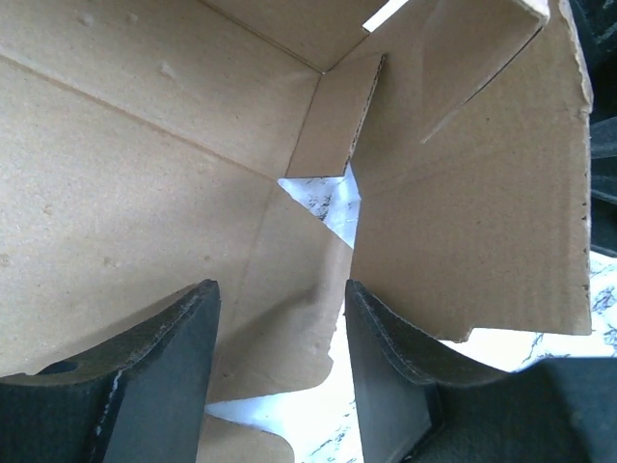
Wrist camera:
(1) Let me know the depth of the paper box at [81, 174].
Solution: Looks like 0.131 m.
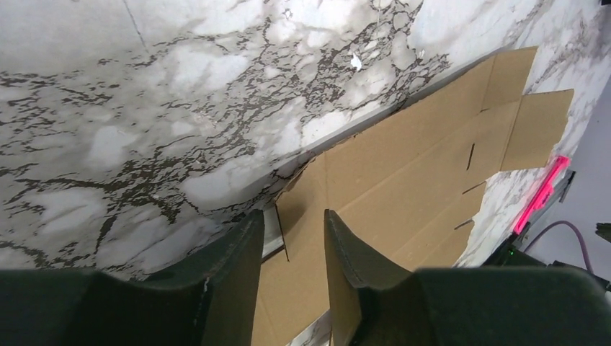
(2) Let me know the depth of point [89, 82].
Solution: Looks like 0.090 m.
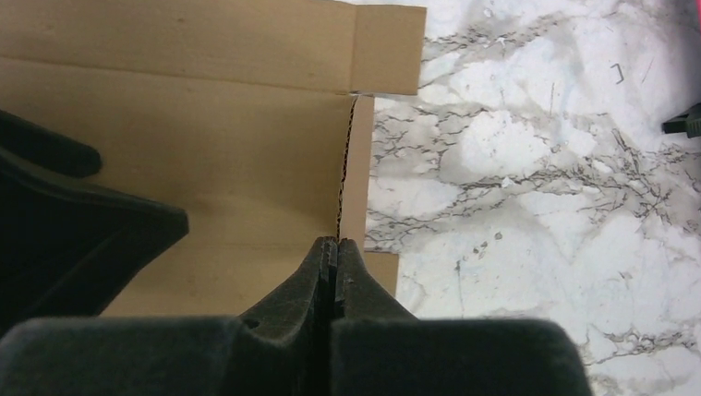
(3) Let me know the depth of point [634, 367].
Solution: Looks like 0.328 m.
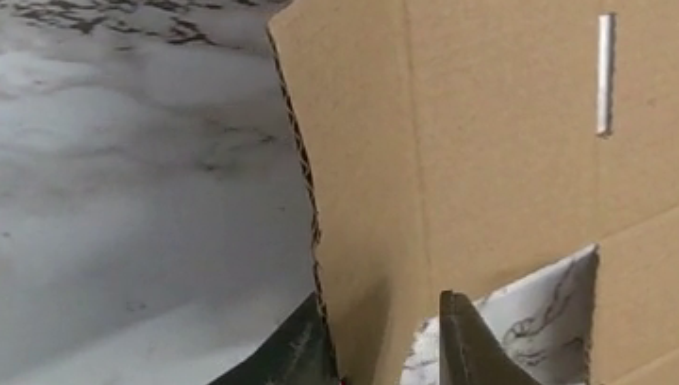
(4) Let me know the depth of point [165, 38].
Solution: Looks like 0.138 m.
